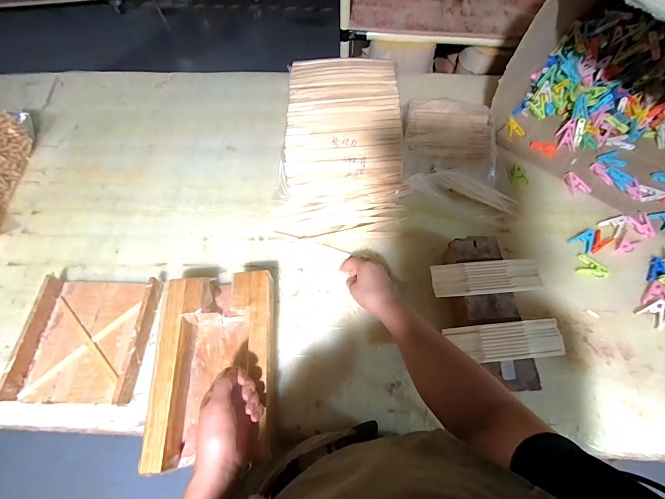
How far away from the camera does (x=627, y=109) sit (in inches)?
28.82

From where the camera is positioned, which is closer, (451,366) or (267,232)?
(451,366)

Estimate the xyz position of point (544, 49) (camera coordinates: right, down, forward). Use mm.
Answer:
(490, -462, 717)

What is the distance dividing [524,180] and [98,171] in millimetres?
950

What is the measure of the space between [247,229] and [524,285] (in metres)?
0.507

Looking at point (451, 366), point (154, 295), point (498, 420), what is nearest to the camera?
point (498, 420)

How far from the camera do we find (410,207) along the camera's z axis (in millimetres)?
628

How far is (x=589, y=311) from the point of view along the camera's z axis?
1.796ft

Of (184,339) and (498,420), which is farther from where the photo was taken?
(184,339)

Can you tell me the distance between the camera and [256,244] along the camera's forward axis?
616mm

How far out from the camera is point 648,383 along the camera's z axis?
0.492 m

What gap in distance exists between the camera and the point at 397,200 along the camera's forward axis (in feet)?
2.076

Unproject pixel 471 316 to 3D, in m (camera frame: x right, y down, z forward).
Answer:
(0.220, 0.107, 0.492)

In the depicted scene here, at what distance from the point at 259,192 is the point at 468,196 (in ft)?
1.440

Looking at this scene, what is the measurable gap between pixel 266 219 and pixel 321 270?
160 millimetres

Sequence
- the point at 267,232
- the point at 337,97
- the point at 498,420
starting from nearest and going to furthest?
the point at 498,420, the point at 267,232, the point at 337,97

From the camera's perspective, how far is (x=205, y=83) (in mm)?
831

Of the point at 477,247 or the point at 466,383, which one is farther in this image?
the point at 477,247

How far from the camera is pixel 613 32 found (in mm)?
726

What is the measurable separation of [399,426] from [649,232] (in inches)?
24.46

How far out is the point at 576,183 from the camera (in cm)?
66.9

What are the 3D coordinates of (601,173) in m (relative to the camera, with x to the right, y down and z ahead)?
(0.583, -0.164, 0.672)

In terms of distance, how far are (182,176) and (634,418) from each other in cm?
92.6
